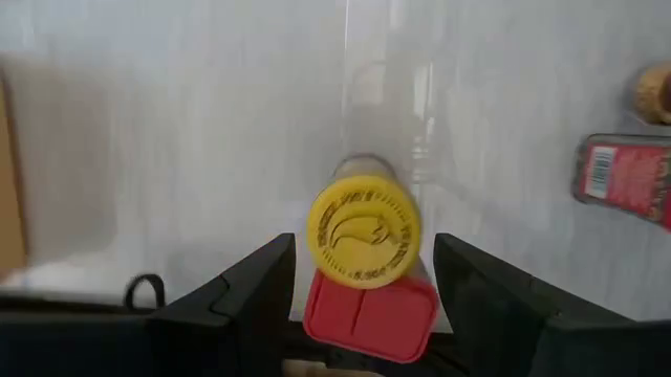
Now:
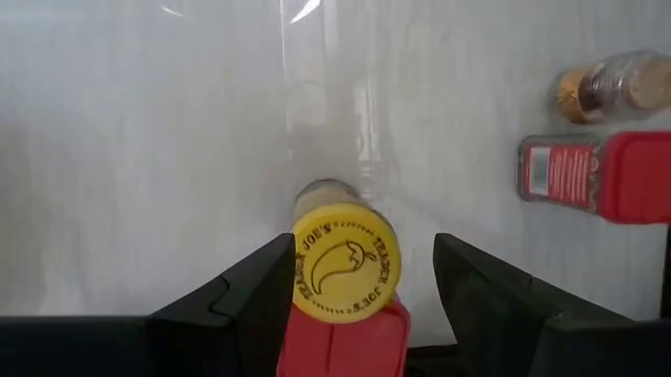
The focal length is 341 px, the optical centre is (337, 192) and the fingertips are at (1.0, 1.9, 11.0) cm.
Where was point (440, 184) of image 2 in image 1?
[490, 177]
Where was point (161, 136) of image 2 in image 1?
[221, 101]
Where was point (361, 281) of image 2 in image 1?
[381, 253]
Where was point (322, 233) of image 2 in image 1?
[353, 202]
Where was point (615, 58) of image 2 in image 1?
out of view
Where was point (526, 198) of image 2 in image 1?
[581, 200]
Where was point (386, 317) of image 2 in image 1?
[411, 295]
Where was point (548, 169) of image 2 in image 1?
[610, 170]
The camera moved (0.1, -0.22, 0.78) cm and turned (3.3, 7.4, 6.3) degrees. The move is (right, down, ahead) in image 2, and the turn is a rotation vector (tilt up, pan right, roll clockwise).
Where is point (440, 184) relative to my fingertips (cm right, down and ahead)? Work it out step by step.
In image 1: (490, 177)
Lens distortion: small
Without the rotation = (490, 177) rotated by (-3.3, -7.4, -6.3) degrees = (438, 183)
Shift in x = 438 − 440 = -2 px, too small to triangulate
Depth by eye ≈ 24.3 cm
Right of the camera = (x − centre x) × depth / focal length = (440 − 337) × 24.3 / 341 = 7.3 cm
Down from the camera = (y − centre y) × depth / focal length = (184 − 192) × 24.3 / 341 = -0.6 cm
Offset = (right, down, depth) − fingertips = (7.3, -0.6, 24.3) − (1.0, 1.9, 11.0) = (6.3, -2.5, 13.3) cm
Between the fingers? no
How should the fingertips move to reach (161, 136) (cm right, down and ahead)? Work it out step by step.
In image 1: (221, 101)
Lens distortion: small
Without the rotation = (221, 101) rotated by (-3.3, -7.4, -6.3) degrees = (162, 133)
Shift in y = 133 − 136 = -3 px, too small to triangulate
Depth by eye ≈ 22.3 cm
Right of the camera = (x − centre x) × depth / focal length = (161 − 337) × 22.3 / 341 = -11.5 cm
Down from the camera = (y − centre y) × depth / focal length = (136 − 192) × 22.3 / 341 = -3.7 cm
Offset = (right, down, depth) − fingertips = (-11.5, -3.7, 22.3) − (1.0, 1.9, 11.0) = (-12.5, -5.6, 11.3) cm
Between the fingers? no
